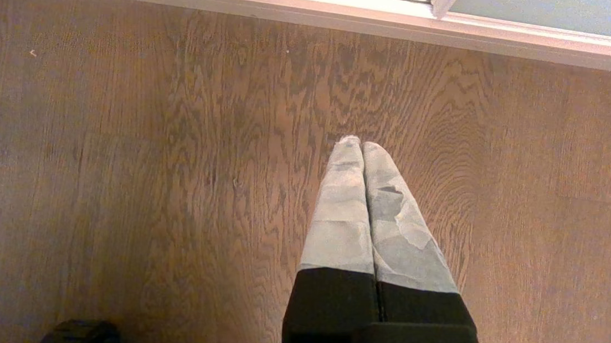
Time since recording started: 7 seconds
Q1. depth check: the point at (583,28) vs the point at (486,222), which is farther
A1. Given the point at (583,28) and the point at (486,222), the farther one from the lens is the point at (486,222).

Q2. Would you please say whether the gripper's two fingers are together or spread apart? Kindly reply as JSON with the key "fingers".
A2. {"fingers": "together"}

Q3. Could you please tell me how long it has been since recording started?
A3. It has been 7 seconds since recording started.

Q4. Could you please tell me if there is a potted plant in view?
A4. No, there isn't.

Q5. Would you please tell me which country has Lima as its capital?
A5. Peru

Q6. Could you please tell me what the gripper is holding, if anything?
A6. The gripper isn't holding anything.

